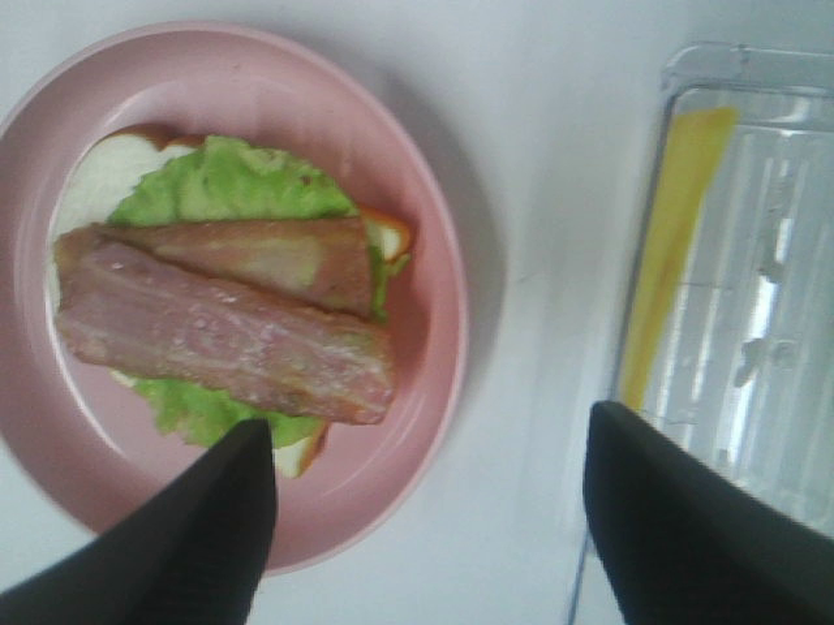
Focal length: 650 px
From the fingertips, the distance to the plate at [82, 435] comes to 22.4 cm.
